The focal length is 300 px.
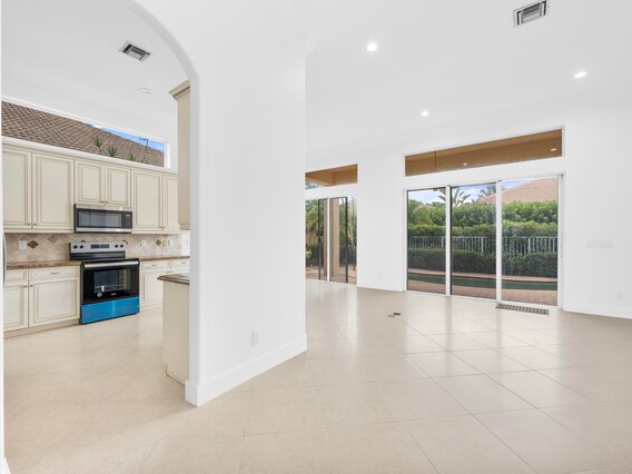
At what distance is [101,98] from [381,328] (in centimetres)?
553

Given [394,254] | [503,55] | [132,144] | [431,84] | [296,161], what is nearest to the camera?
[296,161]

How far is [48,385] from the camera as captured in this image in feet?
8.18

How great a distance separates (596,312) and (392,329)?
3.50m

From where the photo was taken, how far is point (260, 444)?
1.80 m

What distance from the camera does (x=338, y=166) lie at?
7.96 meters

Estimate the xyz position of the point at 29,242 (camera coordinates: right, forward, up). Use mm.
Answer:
(-4086, 4211, -71)

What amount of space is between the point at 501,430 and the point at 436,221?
5047mm

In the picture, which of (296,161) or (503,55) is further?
(503,55)

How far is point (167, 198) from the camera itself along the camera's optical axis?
551 centimetres

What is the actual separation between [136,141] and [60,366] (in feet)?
13.3

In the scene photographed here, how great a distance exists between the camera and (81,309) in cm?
421

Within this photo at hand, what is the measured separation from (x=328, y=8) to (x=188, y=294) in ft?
9.99

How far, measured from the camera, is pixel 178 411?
214 centimetres

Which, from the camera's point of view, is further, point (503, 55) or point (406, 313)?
point (406, 313)

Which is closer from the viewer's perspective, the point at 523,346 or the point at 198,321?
the point at 198,321

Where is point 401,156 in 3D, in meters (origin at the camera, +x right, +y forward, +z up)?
(1.93, 6.82, 1.84)

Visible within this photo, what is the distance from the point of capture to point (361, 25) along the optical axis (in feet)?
10.6

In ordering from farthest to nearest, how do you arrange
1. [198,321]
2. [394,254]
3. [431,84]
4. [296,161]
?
[394,254]
[431,84]
[296,161]
[198,321]

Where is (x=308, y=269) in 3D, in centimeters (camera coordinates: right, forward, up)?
(-21, 868, -95)

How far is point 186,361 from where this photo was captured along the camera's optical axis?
2.47 m

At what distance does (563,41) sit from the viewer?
11.5ft

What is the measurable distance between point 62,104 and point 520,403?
6637 millimetres
